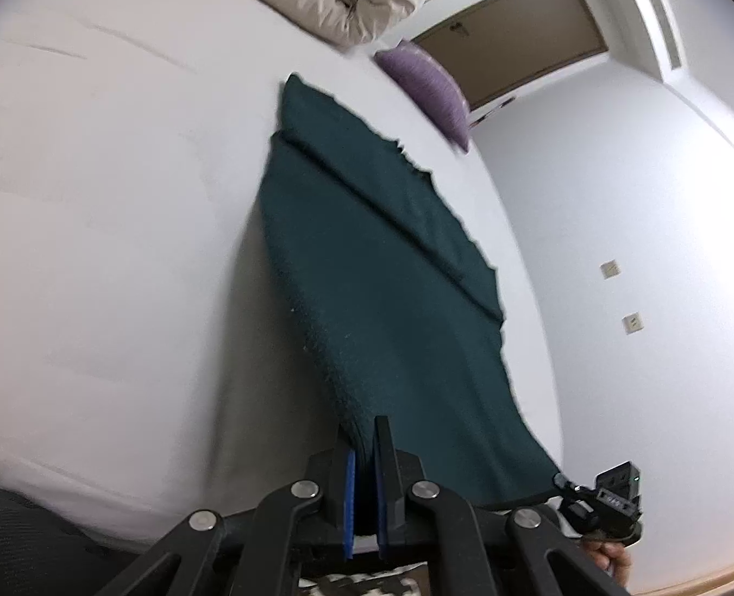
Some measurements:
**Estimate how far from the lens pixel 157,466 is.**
123 mm

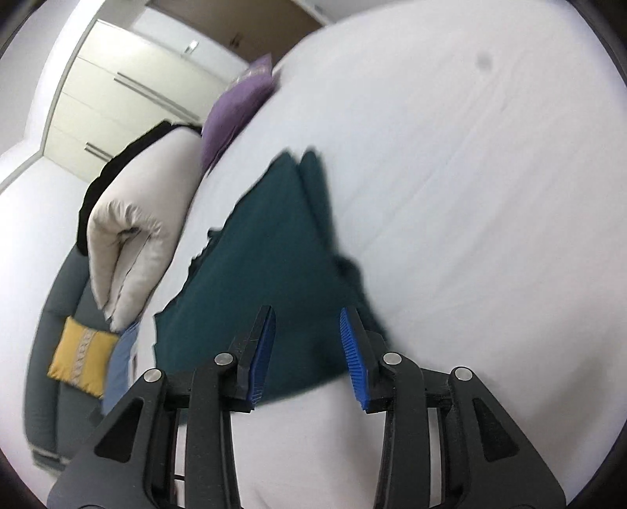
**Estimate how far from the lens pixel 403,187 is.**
129 mm

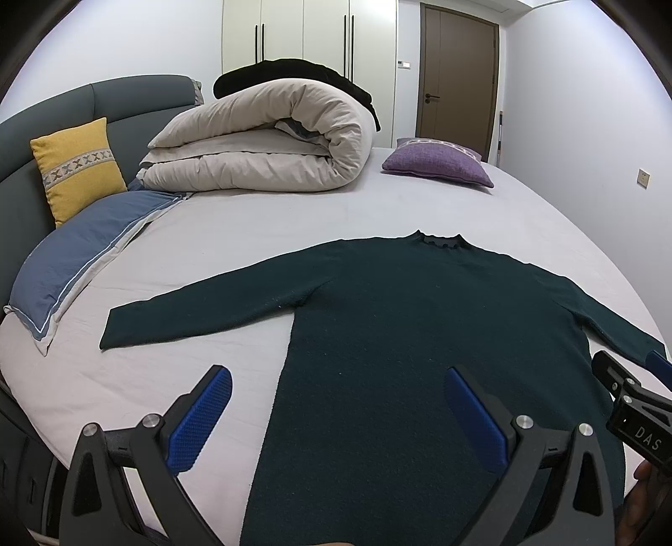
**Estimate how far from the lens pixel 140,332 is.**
301 mm

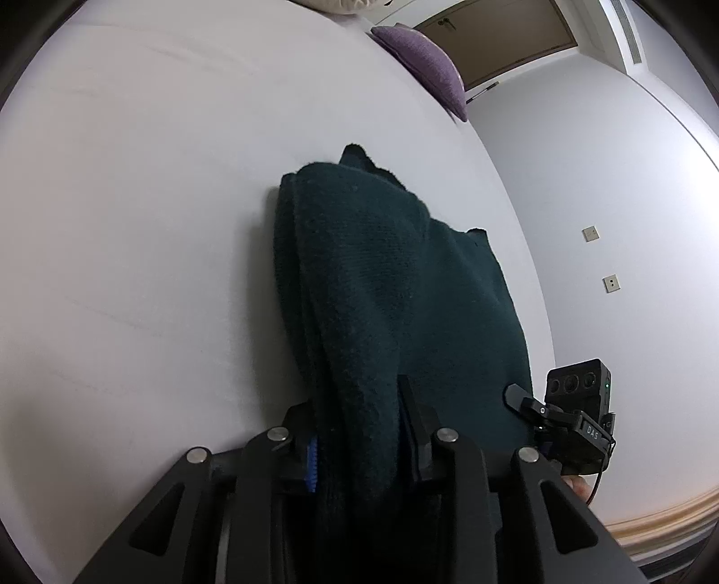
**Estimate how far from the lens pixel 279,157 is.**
137 mm

